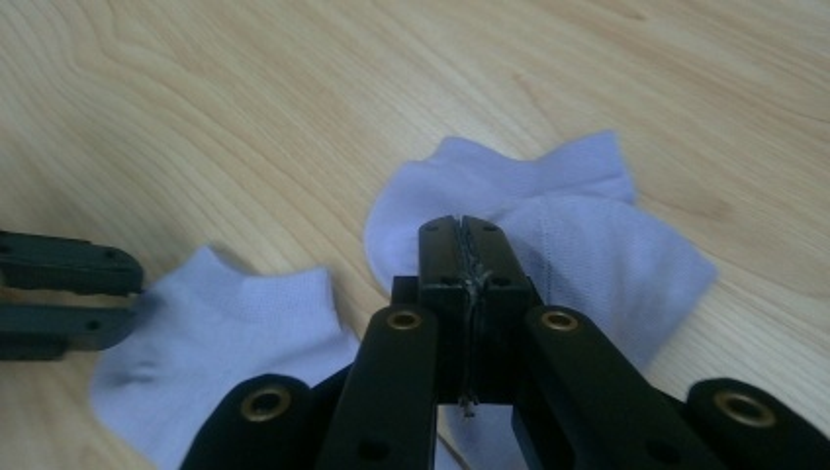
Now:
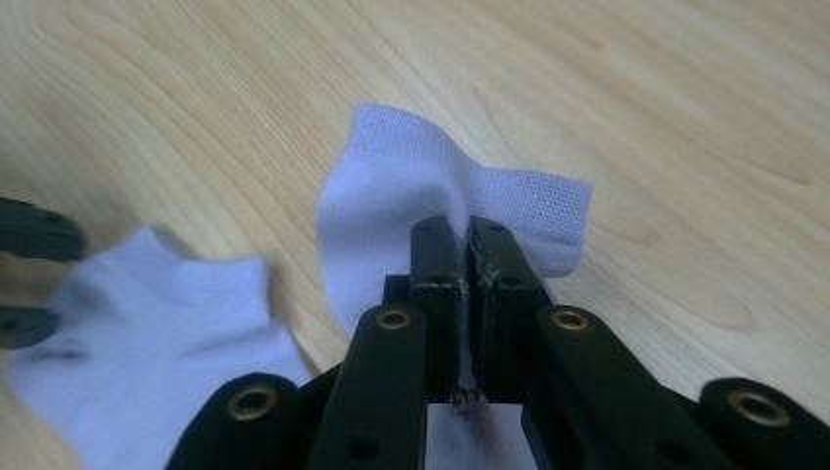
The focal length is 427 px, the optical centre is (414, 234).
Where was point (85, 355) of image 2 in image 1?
[160, 378]
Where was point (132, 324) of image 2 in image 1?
[201, 344]
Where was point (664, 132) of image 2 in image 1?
[721, 98]
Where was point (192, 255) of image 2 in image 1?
[252, 271]
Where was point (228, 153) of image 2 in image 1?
[273, 166]
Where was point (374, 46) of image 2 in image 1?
[407, 43]
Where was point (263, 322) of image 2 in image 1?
[333, 332]
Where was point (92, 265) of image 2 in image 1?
[157, 288]
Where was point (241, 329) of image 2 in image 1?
[312, 341]
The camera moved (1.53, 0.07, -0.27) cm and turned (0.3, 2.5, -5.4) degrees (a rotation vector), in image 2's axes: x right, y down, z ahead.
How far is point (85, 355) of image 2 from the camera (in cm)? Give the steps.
Match in image 1: (160, 378)
Lens distortion: small
Without the rotation = (160, 378) rotated by (-0.3, -2.5, 5.4) degrees = (121, 358)
Disparity in x = 121 - 85 = 36 px
Pixels from centre = 121 - 414 = -293 px
Depth = (focal length * move right - pixels from centre * move ahead) / disparity = (427 * 1.53 - (-293) * (-0.27)) / 36 = (653.31 - 79.11) / 36 = 574.2 / 36 = 16.0 cm
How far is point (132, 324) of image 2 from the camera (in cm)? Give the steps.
Match in image 1: (201, 344)
Lens distortion: small
Without the rotation = (201, 344) rotated by (-0.3, -2.5, 5.4) degrees = (167, 327)
Disparity in x = 167 - 132 = 35 px
Pixels from centre = 167 - 414 = -247 px
Depth = (focal length * move right - pixels from centre * move ahead) / disparity = (427 * 1.53 - (-247) * (-0.27)) / 35 = (653.31 - 66.69) / 35 = 586.62 / 35 = 16.8 cm
